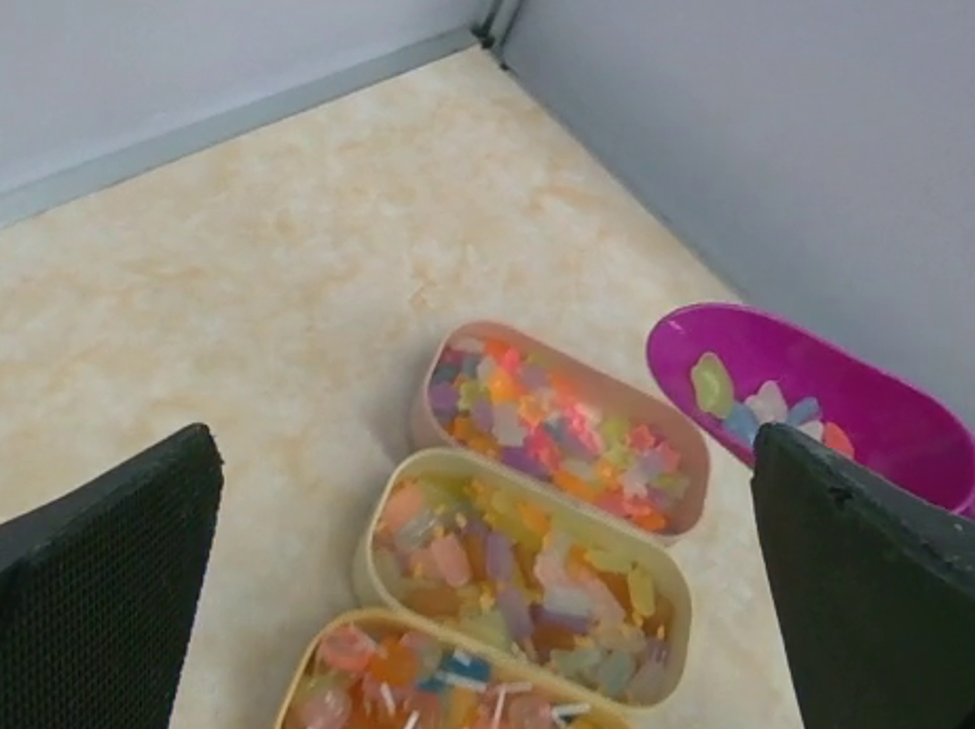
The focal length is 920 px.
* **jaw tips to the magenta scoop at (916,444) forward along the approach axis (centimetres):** 9.0
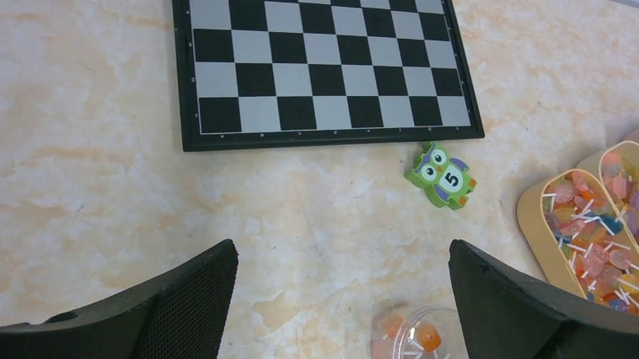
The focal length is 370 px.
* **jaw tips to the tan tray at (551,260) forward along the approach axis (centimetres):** 12.3
